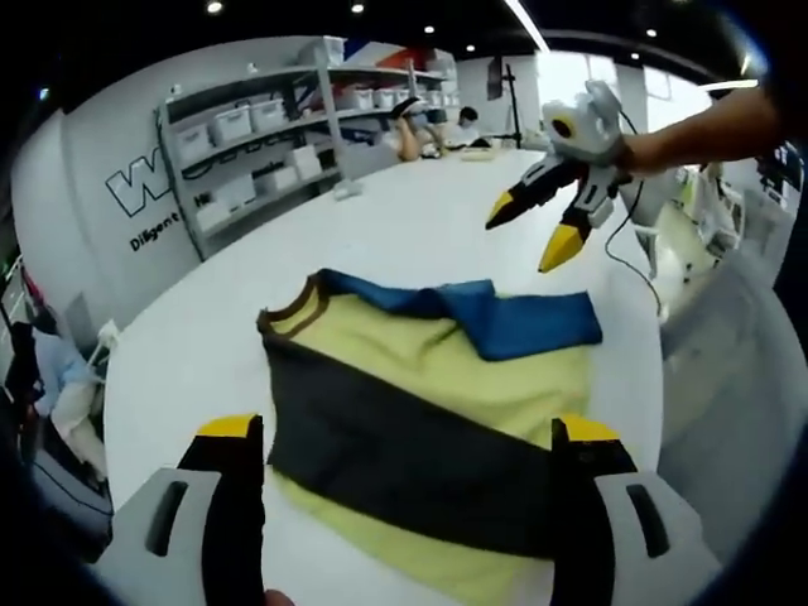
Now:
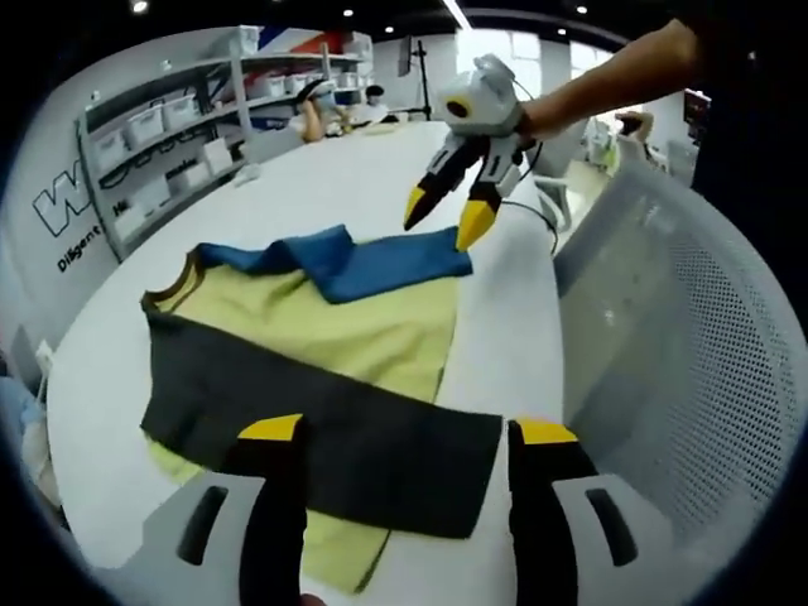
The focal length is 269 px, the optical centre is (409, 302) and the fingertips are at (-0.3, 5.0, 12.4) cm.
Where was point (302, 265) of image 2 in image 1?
[456, 317]
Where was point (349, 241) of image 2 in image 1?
[493, 295]
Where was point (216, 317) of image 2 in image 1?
[353, 354]
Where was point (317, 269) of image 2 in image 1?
[471, 323]
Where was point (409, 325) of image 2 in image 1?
[558, 392]
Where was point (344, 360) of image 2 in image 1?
[506, 421]
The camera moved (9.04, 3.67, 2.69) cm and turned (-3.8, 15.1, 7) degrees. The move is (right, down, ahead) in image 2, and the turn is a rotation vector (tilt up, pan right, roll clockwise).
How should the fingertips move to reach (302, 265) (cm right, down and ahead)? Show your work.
Same point in image 1: (456, 317)
Lens distortion: too large to triangulate
Depth by eye ≈ 26.9 cm
Right of the camera ≈ -11.4 cm
Down from the camera ≈ -3.9 cm
From the fingertips = (right, down, depth) − fingertips = (-11.4, -3.9, 26.9) − (-0.3, 5.0, 12.4) = (-11.1, -8.9, 14.5) cm
Would the fingertips close on that exact spot? no
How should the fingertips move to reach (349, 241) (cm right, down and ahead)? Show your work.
Same point in image 1: (493, 295)
Lens distortion: too large to triangulate
Depth by eye ≈ 32.4 cm
Right of the camera ≈ -7.5 cm
Down from the camera ≈ -7.6 cm
From the fingertips = (right, down, depth) − fingertips = (-7.5, -7.6, 32.4) − (-0.3, 5.0, 12.4) = (-7.2, -12.6, 20.0) cm
Would the fingertips close on that exact spot? no
